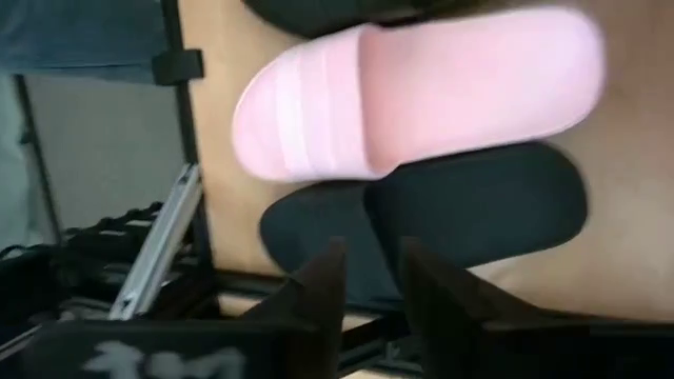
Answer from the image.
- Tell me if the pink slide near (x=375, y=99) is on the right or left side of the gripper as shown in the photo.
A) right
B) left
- A
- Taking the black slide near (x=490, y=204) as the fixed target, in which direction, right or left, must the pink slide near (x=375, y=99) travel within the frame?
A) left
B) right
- B
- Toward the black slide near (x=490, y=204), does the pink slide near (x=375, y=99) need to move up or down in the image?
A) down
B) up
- A
